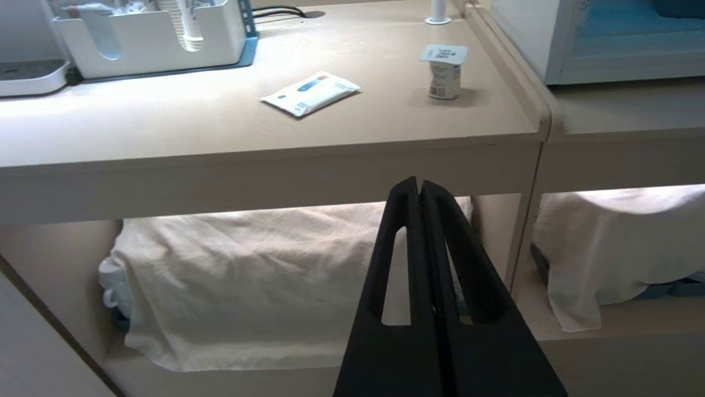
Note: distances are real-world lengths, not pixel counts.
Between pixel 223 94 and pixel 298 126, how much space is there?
0.186 metres

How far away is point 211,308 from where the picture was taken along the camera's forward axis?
0.923 metres

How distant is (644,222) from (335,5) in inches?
33.63

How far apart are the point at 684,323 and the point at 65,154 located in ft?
3.800

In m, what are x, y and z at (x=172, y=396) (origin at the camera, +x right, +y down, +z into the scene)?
(-0.401, 0.442, 0.977)

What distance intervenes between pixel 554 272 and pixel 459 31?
55.0 centimetres

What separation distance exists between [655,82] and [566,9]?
7.99 inches

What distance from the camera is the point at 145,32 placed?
0.773 m

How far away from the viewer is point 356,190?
1.999ft

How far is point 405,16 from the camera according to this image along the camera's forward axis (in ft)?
3.228

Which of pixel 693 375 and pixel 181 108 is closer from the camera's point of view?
pixel 181 108

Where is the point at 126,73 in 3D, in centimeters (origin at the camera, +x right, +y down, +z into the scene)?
(-40.5, -22.4, 81.3)

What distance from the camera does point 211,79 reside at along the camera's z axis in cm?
77.6

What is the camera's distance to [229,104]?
0.690 metres

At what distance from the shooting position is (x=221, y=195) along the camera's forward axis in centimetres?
61.9

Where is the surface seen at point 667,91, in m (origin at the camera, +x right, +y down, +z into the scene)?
(0.460, -0.157, 0.606)

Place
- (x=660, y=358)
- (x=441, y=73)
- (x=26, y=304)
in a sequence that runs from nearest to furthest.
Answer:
(x=441, y=73), (x=26, y=304), (x=660, y=358)

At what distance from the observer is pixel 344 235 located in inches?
34.68

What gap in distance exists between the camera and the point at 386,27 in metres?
0.934

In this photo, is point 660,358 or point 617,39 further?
point 660,358

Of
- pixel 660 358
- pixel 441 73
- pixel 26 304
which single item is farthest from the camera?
pixel 660 358

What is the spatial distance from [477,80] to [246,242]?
54.6 centimetres

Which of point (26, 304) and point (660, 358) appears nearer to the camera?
point (26, 304)
